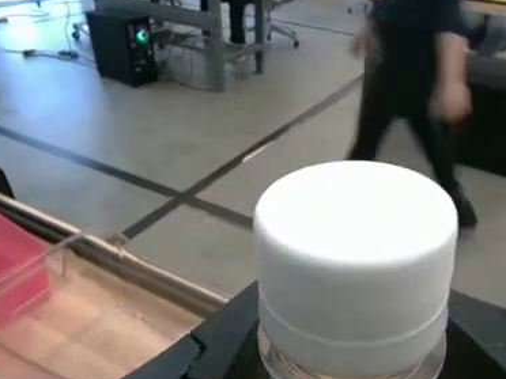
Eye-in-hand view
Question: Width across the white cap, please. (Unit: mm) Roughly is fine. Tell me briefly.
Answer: Approximately 26 mm.

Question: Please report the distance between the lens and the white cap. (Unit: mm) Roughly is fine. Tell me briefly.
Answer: About 57 mm.

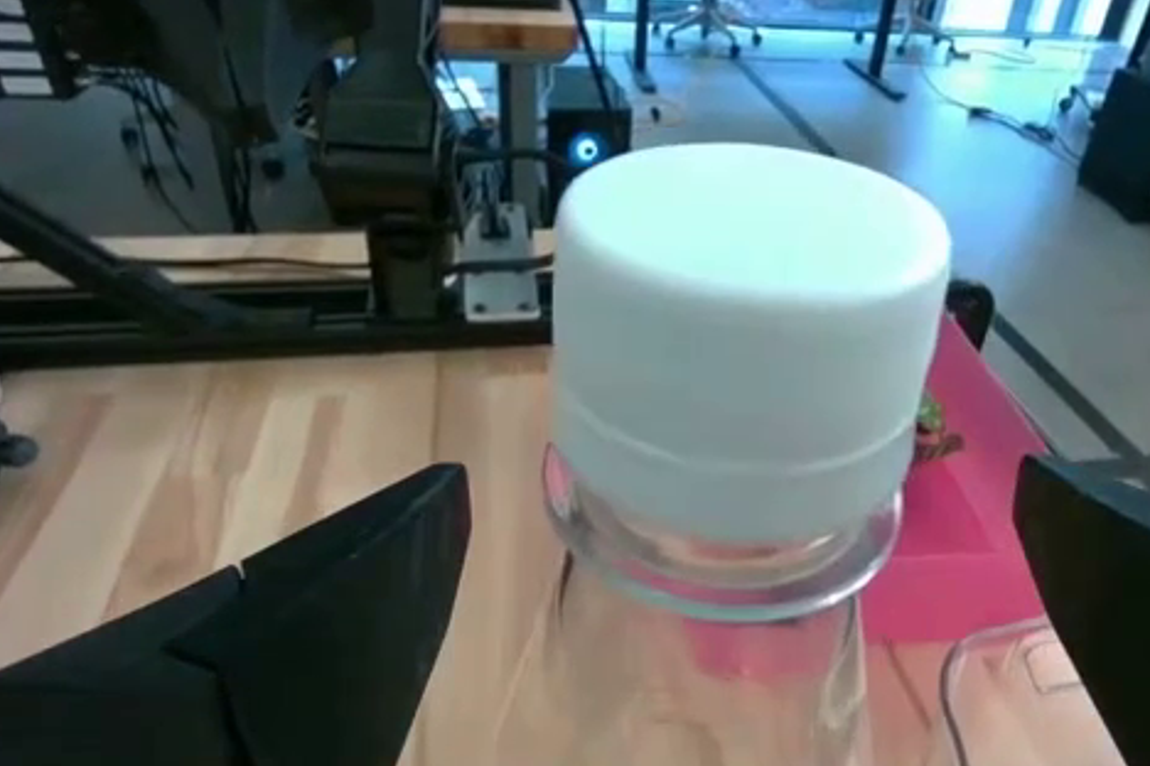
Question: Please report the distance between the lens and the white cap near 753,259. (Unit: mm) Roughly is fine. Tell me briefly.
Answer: About 50 mm.

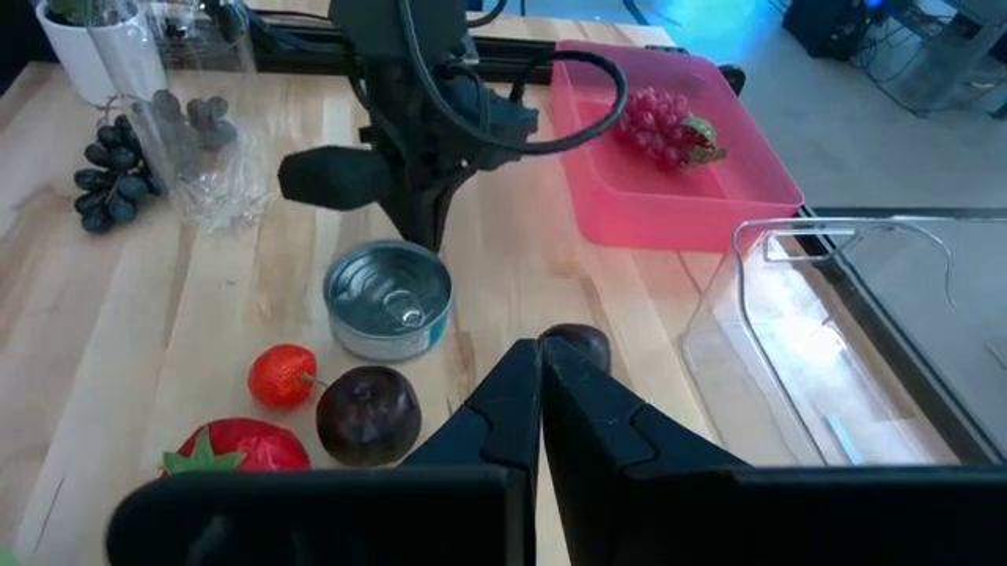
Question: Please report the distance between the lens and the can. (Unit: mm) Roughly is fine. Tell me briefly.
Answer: About 346 mm.

